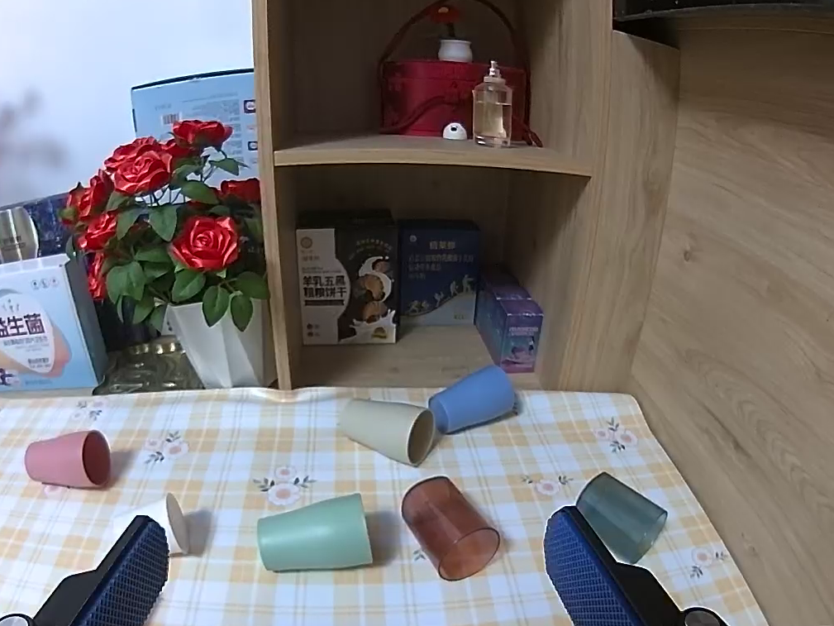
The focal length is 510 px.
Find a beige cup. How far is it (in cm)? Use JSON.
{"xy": [402, 432], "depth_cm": 59.4}
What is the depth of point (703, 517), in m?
0.517
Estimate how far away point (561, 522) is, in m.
0.105
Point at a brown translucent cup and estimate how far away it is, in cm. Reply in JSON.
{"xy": [453, 532], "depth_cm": 45.3}
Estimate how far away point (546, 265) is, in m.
0.768
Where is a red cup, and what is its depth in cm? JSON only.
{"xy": [77, 458], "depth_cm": 54.5}
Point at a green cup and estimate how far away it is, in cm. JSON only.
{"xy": [325, 532], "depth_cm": 46.3}
